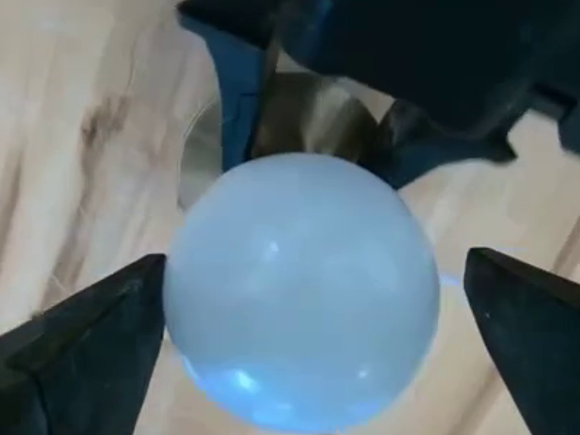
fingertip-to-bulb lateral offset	Left: 4mm.
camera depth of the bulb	96mm.
